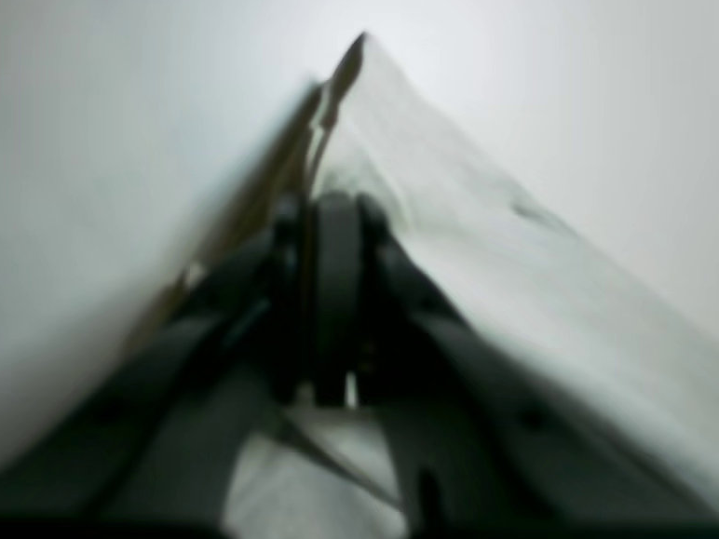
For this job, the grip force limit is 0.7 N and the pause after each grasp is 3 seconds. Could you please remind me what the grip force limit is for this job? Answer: The limit is 0.7 N.
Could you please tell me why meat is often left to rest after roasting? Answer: Resting helps the meat hold on to its juices when it is carved.
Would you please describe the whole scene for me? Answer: A pale grey, fabric-like item with folds and a raised corner lies against a light, plain background. A dark shape, probably part of the gripper, reaches up from the bottom of the view in front of it.
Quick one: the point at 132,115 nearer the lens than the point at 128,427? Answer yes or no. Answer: No
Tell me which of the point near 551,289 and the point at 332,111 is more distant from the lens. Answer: The point near 551,289
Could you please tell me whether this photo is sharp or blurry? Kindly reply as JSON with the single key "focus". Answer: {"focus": "blurry"}
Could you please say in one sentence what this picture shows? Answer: The picture shows a close view of what looks like pale, folded fabric on a light surface, with a dark gripper-like shape in front of it.
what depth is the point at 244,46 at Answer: 0.153 m
